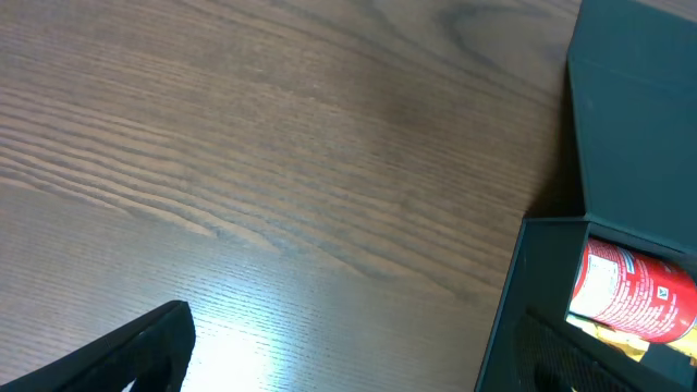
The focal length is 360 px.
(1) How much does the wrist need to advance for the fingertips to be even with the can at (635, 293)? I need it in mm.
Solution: ~129 mm
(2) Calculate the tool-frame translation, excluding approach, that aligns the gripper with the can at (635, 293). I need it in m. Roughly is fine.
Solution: 0.21 m right, 0.10 m down
